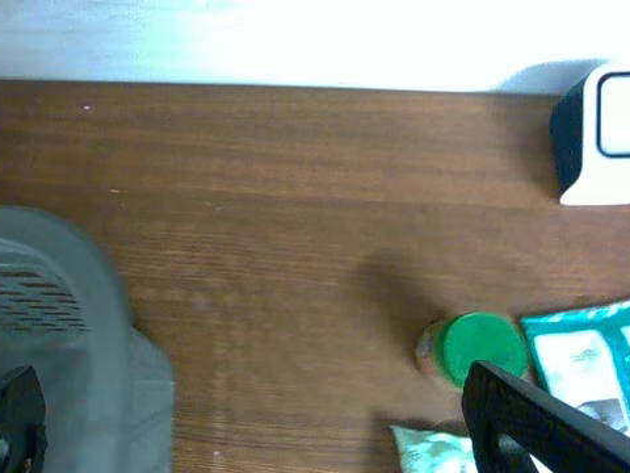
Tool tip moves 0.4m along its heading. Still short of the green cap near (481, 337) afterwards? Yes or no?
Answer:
No.
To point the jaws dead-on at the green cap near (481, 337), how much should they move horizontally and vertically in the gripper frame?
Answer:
Right by 18.9cm, down by 15.9cm.
